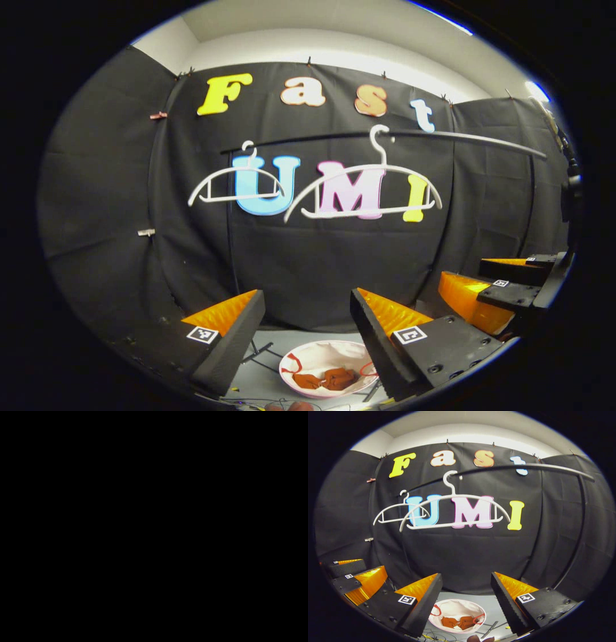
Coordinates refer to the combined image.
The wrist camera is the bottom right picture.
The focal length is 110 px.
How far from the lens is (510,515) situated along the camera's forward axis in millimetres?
874

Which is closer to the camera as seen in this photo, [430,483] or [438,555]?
[430,483]

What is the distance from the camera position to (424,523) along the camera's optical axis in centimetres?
83.8

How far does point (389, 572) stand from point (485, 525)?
48.75 inches

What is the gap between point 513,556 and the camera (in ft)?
3.080

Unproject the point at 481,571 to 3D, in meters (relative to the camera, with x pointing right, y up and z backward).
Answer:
(0.196, -0.513, -0.943)

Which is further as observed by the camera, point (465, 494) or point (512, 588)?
point (465, 494)

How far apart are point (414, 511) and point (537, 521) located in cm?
122.8

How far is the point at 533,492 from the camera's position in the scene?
859mm

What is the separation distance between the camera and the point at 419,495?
2.623 ft

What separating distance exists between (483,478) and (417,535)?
0.834 metres

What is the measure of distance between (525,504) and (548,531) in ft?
1.501

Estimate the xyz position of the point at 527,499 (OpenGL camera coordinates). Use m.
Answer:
(0.663, 0.316, -0.864)

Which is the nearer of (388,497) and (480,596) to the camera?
(388,497)

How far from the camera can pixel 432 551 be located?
883mm

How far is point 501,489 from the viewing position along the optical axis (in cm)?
84.1

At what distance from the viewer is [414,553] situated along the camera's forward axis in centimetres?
87.7

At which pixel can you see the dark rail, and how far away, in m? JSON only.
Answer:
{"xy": [515, 468], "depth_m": 0.171}
